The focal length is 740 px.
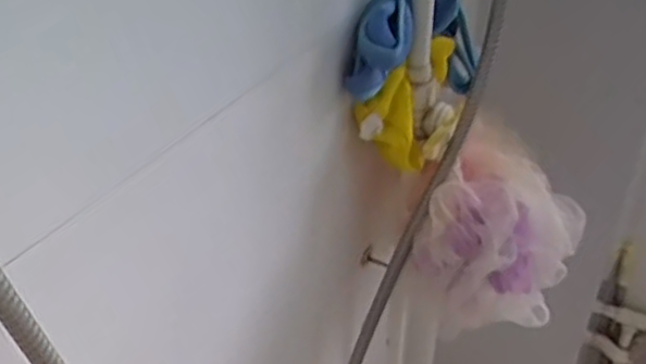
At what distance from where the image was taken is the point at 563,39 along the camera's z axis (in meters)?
0.99

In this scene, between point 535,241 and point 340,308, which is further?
point 340,308

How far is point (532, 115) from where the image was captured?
1235mm

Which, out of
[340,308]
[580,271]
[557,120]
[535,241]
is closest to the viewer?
[535,241]

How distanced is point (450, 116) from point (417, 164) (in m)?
0.05

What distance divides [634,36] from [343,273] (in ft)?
1.34

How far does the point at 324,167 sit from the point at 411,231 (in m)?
0.10

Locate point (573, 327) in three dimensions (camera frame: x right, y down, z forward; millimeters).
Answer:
(459, 267, 1356)

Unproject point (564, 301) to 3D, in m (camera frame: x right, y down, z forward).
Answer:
(0.429, 0.212, 1.313)

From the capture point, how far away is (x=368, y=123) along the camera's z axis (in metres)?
0.64

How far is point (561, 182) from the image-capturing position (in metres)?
1.32

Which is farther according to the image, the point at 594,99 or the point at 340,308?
the point at 594,99

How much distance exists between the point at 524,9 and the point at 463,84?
15.07 inches

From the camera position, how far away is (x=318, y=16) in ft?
2.05

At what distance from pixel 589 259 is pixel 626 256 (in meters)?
0.09

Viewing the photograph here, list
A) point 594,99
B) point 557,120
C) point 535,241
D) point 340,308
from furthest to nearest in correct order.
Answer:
point 557,120
point 594,99
point 340,308
point 535,241

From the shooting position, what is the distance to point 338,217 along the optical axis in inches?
29.54

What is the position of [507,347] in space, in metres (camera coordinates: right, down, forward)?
(0.324, 0.291, 1.298)

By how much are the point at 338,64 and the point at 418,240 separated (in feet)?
0.57

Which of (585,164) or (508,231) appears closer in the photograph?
(508,231)

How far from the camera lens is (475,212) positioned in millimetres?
645

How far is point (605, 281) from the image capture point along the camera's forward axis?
1405mm

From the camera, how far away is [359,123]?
65.3 centimetres
